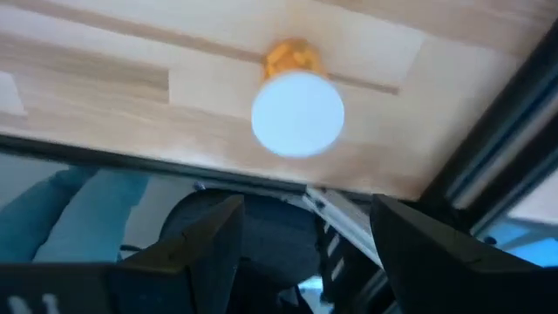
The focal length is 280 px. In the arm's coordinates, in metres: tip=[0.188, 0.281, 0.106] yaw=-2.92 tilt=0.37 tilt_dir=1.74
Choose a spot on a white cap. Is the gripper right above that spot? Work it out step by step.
White cap: at (297, 109)
Spot straight below the gripper: (304, 138)
Error right in the image: about -0.004 m
Error up in the image: about 0.015 m
Image right, in the arm's axes = (cos(yaw), sin(yaw)) = (cos(-2.92), sin(-2.92)) = (-0.976, -0.220)
Image up, in the arm's axes = (-sin(yaw), cos(yaw)) = (0.220, -0.976)
Move = error right * image right + error up * image up = -0.004 * (-0.976, -0.220) + 0.015 * (0.220, -0.976) = (0.007, -0.014) m
New position = tip + move = (0.188, 0.281) + (0.007, -0.014) = (0.195, 0.267) m
Distance to move = sqrt(0.007^2 + (-0.014)^2) = 0.016 m
Lined up (within 0.02 m)? 0.016 < 0.02, so yes
